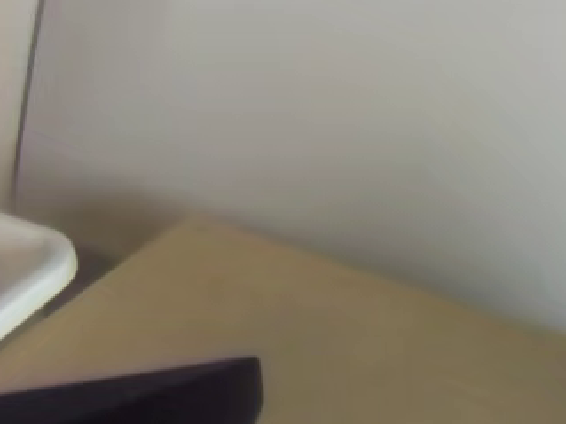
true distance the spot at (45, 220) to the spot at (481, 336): 653 millimeters
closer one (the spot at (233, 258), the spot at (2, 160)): the spot at (233, 258)
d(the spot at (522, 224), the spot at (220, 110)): 361 millimeters
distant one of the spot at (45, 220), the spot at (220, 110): the spot at (45, 220)
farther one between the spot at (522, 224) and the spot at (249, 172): the spot at (249, 172)
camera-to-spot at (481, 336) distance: 486 millimeters
